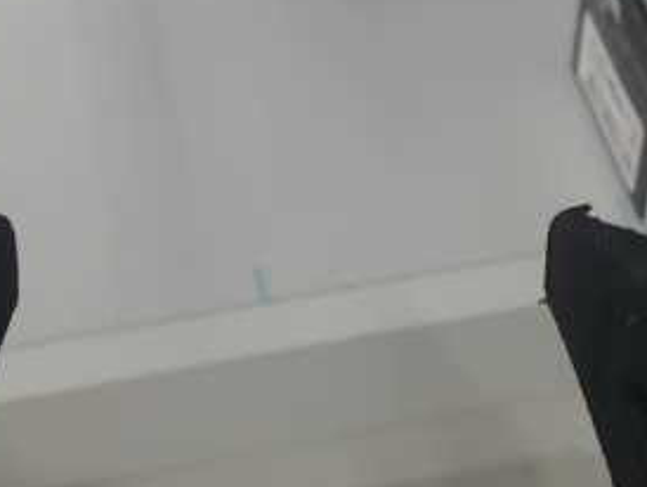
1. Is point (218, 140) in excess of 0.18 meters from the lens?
yes
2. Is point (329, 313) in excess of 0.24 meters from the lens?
yes
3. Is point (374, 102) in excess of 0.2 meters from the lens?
yes
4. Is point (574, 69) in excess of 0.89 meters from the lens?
no
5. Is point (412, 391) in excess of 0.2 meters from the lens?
yes
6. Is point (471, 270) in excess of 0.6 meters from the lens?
no
